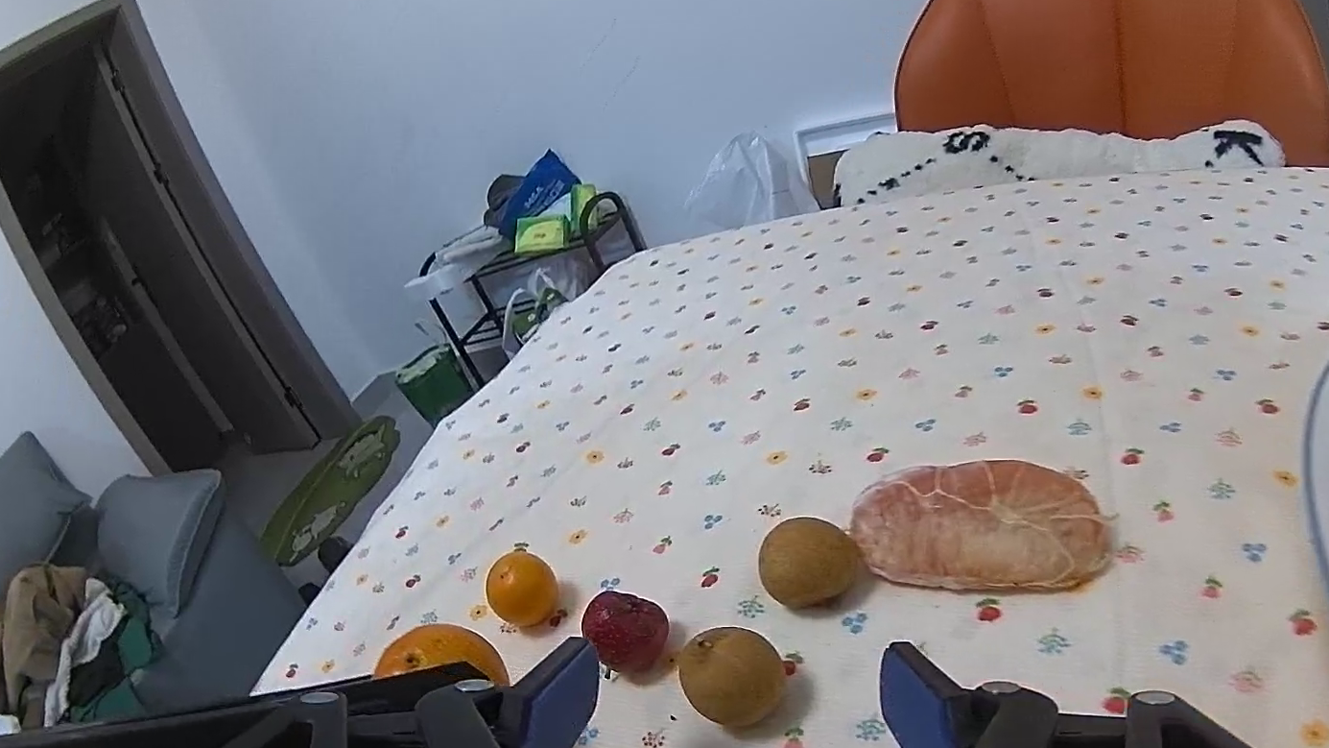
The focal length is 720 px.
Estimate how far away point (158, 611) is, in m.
1.099
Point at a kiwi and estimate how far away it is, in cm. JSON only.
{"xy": [810, 560], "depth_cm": 19.6}
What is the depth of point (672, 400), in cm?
32.2
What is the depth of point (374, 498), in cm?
201.3
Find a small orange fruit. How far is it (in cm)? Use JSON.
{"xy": [522, 586], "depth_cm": 22.9}
